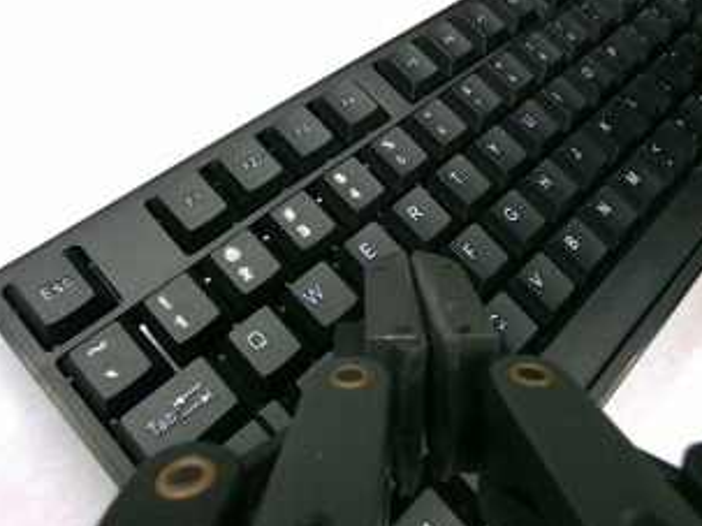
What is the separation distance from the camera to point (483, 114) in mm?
161

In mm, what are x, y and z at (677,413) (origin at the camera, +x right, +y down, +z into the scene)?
(103, 47, 154)

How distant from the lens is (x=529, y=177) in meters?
0.156

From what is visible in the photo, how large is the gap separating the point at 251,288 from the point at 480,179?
0.248 feet

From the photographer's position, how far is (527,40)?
0.589 ft

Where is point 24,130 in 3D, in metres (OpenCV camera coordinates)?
(-0.100, -0.041, 0.157)

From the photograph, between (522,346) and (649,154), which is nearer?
(522,346)

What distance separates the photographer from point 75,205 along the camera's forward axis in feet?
0.492

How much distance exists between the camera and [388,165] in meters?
0.147

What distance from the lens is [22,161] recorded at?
153 millimetres

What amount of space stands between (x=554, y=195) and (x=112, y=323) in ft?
0.422

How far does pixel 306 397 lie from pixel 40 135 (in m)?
0.140

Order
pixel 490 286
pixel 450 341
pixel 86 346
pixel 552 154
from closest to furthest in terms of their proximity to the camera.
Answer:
pixel 450 341 < pixel 86 346 < pixel 490 286 < pixel 552 154

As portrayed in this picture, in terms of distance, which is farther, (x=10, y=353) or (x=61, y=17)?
(x=61, y=17)

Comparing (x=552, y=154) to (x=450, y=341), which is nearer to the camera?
(x=450, y=341)

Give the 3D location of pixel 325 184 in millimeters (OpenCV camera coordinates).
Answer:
(-7, -22, 141)

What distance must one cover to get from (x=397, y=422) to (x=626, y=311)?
0.099 metres

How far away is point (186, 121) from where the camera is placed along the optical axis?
0.168 metres

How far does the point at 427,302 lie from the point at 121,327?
0.073m

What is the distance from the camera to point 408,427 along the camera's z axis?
0.082m

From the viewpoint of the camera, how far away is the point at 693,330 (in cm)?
16.7

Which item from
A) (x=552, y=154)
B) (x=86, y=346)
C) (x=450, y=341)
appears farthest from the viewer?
(x=552, y=154)

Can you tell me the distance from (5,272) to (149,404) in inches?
1.87
